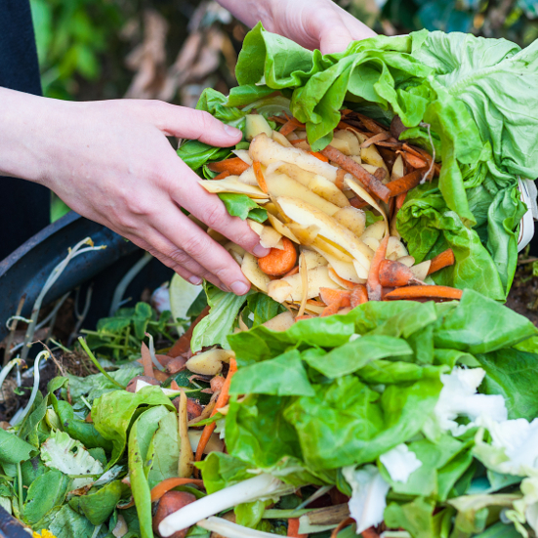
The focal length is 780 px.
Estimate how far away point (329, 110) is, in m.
0.530
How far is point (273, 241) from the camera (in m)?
0.564
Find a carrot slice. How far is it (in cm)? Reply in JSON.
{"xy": [217, 406], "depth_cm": 53.7}
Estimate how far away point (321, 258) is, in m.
0.566
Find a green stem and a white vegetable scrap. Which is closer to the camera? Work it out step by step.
Green stem: pixel (97, 363), depth ≈ 63.5 cm
White vegetable scrap: pixel (224, 502), depth ≈ 49.2 cm
Comparison: 49.2 < 63.5
Closer: white vegetable scrap
